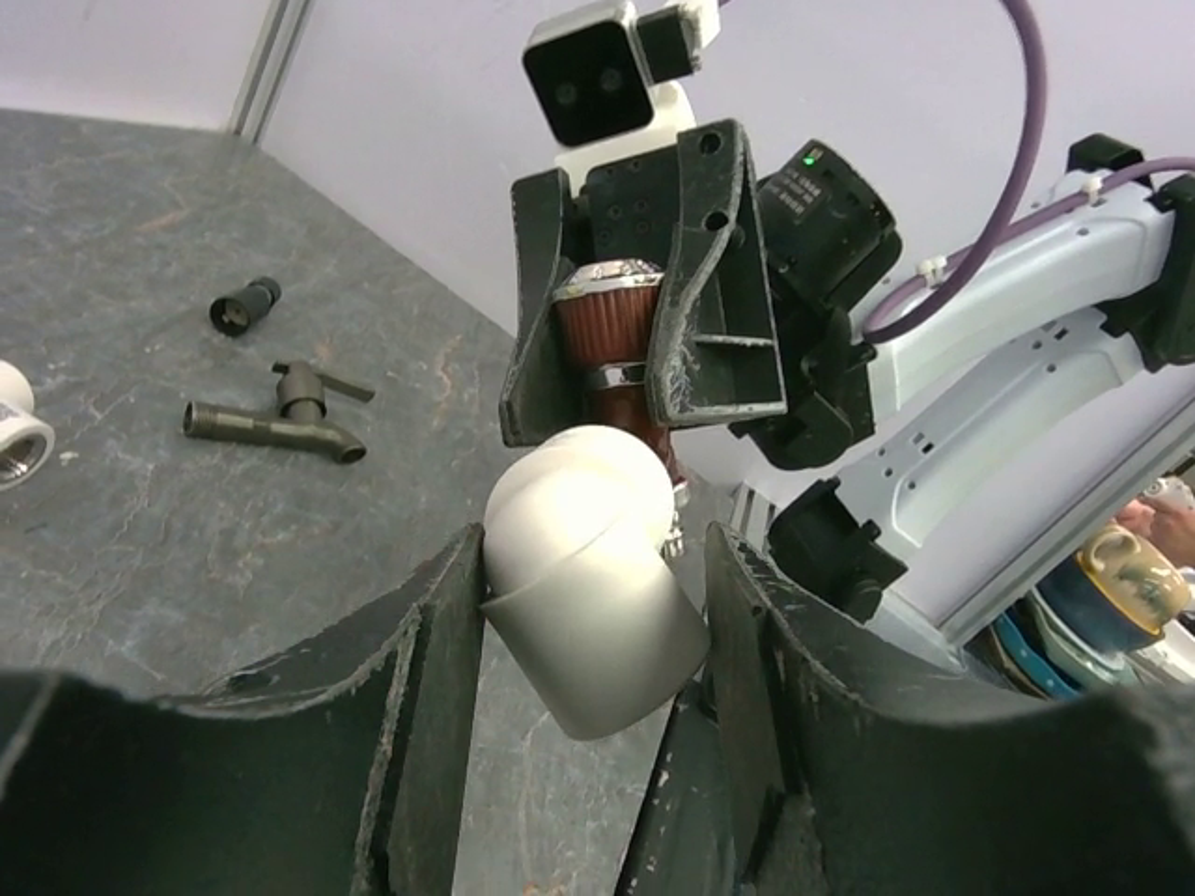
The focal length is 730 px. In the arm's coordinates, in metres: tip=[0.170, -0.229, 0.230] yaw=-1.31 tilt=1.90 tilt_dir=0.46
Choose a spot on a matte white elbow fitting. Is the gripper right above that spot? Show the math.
Matte white elbow fitting: at (587, 607)
Spot straight below the gripper: (600, 541)
Offset right in the picture ≈ -0.003 m
Offset up in the picture ≈ -0.023 m
Picture right, in the arm's axes = (cos(yaw), sin(yaw)) = (cos(-1.31), sin(-1.31)) = (0.258, -0.966)
Picture up, in the arm's axes = (-sin(yaw), cos(yaw)) = (0.966, 0.258)
Move = offset right · picture right + offset up · picture up = -0.003 · (0.258, -0.966) + (-0.023) · (0.966, 0.258) = (-0.023, -0.003) m
Target = tip + move = (0.170, -0.229) + (-0.023, -0.003) = (0.147, -0.232) m
Length of the move = √((-0.023)² + (-0.003)²) = 0.023 m
Lined up (within 0.02 m)? 0.023 ≥ 0.02, so no
